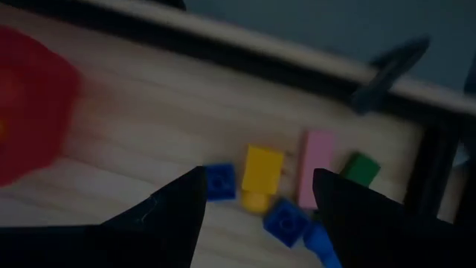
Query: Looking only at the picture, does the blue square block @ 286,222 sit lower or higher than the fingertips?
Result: The blue square block @ 286,222 is lower in the picture.
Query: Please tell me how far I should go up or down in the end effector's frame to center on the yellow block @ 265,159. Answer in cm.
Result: Go 3.7 centimeters down.
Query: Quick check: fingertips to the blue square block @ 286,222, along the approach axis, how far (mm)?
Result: Roughly 86 millimeters ahead of the tips.
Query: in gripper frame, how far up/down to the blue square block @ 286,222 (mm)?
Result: The gripper should go 99 millimeters down.
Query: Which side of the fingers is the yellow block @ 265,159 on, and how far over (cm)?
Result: 1.1 centimeters to the right, roughly.
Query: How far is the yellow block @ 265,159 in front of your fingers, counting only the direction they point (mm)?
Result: 91 millimeters along the approach axis.
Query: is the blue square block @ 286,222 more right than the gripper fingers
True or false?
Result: true
